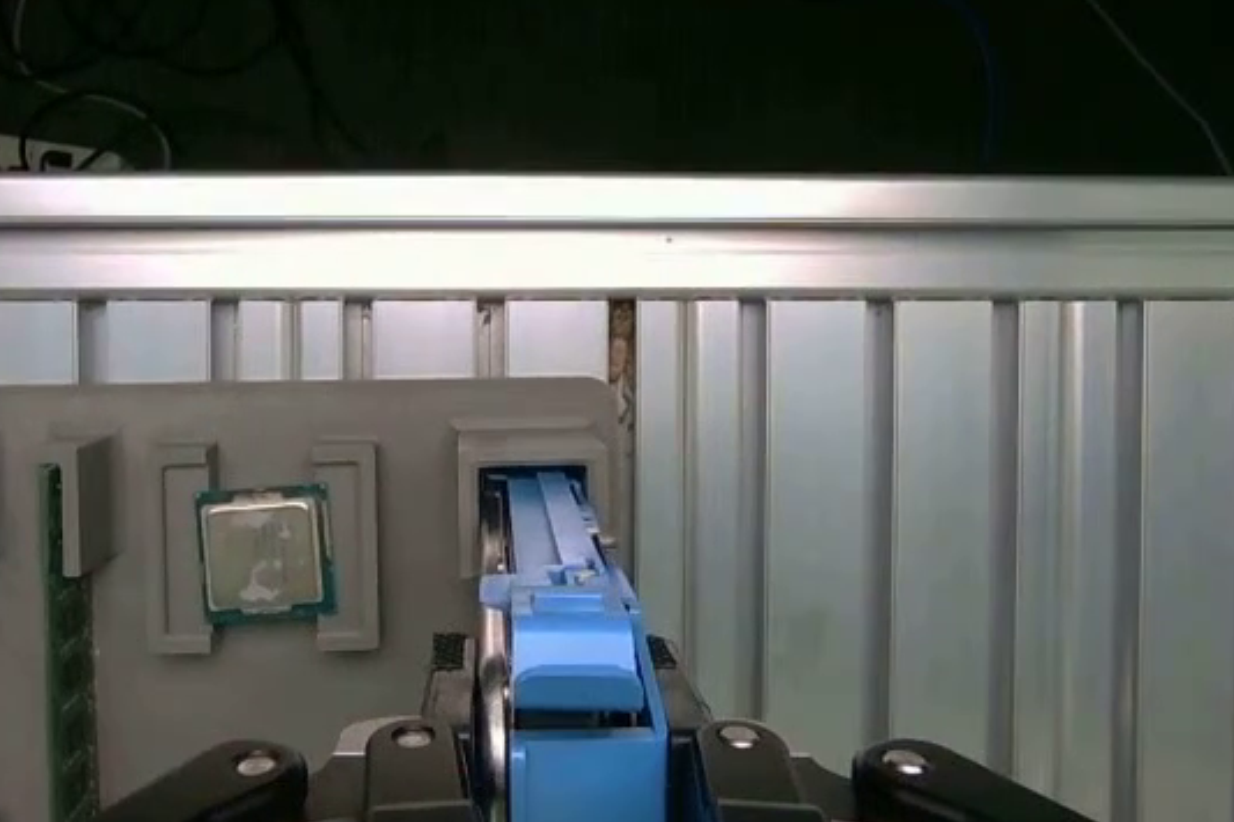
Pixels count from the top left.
the processor - width (inches)	1.4
camera range to the grey parts tray (inches)	10.6
the disk range from camera (inches)	6.8
measured depth of the processor (inches)	10.1
